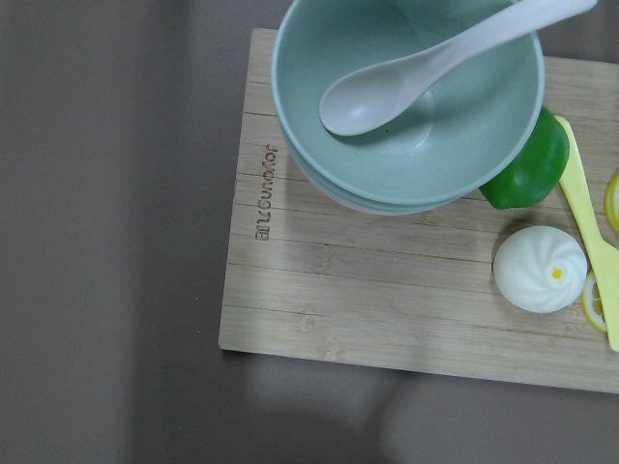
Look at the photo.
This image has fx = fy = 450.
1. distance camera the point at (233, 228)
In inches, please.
12.9
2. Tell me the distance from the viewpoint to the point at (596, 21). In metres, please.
0.332
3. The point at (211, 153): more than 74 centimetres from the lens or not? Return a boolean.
false
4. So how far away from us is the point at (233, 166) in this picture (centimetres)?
34.2
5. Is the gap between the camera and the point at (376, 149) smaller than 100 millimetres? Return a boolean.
false
